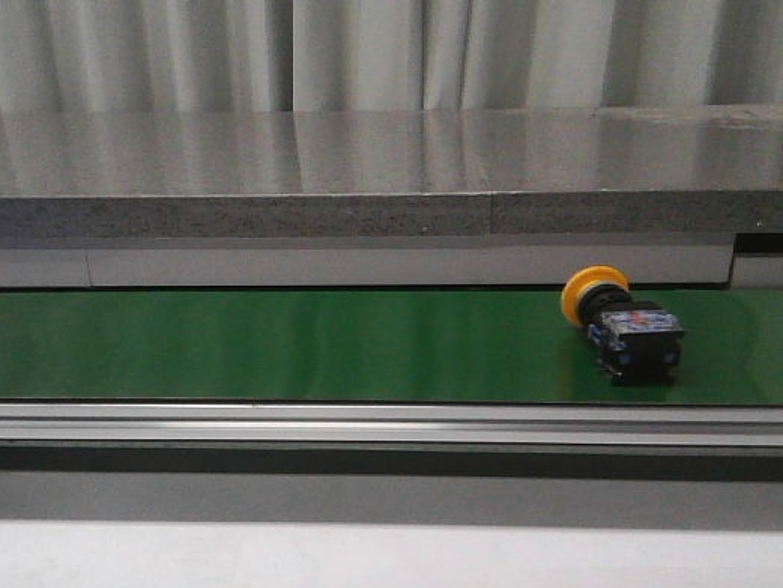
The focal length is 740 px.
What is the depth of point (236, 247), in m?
0.69
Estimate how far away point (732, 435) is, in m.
0.35
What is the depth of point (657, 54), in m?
1.23
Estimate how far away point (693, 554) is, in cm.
35.1
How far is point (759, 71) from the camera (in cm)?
121.4
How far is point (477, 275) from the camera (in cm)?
68.6
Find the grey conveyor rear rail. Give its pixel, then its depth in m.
(747, 259), 0.669 m
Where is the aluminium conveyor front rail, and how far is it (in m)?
(136, 424), 0.369 m
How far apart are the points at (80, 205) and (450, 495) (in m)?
0.45
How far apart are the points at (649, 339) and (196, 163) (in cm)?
106.9
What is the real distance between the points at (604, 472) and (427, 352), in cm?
12.1
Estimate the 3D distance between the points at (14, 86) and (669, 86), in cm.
109.6
